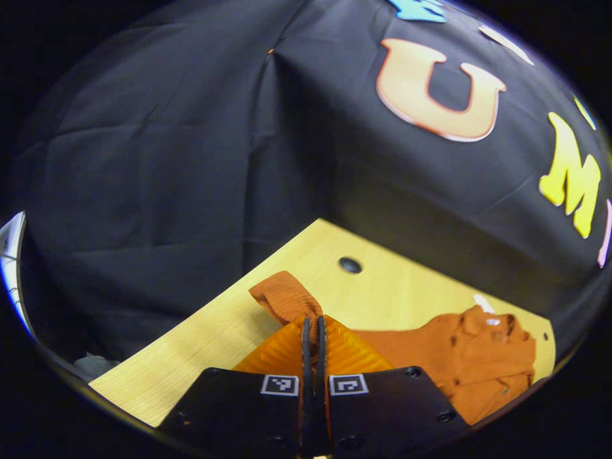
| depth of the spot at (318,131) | 45.1 cm |
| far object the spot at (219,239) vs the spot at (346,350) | the spot at (219,239) |
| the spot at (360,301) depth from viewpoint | 34.4 cm |
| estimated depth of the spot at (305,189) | 55.2 cm |
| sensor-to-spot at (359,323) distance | 29.6 cm |
